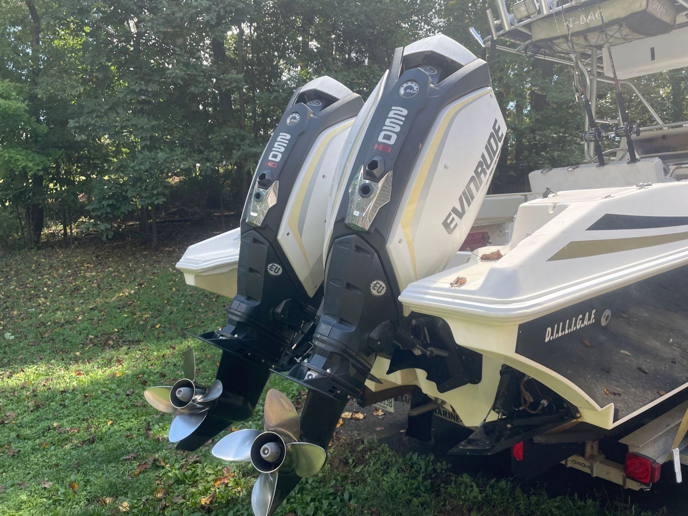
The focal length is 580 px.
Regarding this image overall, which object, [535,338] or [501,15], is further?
[501,15]

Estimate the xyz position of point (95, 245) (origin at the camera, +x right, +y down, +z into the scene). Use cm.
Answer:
(-550, -27, 1280)

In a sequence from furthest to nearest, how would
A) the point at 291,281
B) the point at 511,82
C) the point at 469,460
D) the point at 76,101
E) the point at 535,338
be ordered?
the point at 76,101, the point at 511,82, the point at 469,460, the point at 291,281, the point at 535,338

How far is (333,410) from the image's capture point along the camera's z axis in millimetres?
2387

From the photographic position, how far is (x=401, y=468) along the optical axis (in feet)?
11.2

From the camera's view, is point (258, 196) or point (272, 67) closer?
point (258, 196)

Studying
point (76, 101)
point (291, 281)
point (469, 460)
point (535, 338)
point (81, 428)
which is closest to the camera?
point (535, 338)

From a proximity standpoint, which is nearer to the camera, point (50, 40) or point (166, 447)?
point (166, 447)

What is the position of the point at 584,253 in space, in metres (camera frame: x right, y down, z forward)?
(0.91, -0.02, 2.18)

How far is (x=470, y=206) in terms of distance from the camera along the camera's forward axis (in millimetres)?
2619

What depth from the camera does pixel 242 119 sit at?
1128 centimetres

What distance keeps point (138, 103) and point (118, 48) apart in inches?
46.4

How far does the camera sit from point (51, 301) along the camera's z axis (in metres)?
8.52

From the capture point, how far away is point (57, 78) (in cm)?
1064

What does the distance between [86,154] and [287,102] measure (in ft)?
18.8

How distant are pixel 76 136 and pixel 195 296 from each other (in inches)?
214

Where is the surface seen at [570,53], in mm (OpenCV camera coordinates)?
(1788, -1616, 4570)

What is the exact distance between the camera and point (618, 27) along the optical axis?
4016 mm

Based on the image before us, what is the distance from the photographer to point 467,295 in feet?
6.47

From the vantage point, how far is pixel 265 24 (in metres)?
11.2

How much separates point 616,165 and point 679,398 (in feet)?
5.15

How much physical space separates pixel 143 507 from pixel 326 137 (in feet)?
7.15

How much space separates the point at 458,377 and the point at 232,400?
112cm
